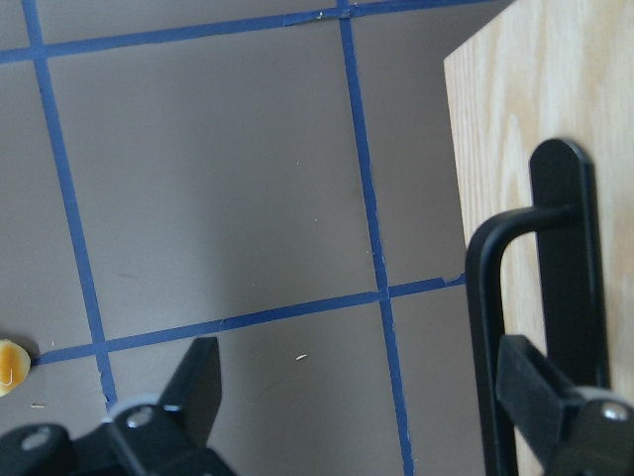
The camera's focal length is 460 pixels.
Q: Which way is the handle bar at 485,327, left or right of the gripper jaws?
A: right
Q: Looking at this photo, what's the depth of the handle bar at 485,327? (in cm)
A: 15.7 cm
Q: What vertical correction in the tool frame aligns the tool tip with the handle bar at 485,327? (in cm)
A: up: 0.8 cm
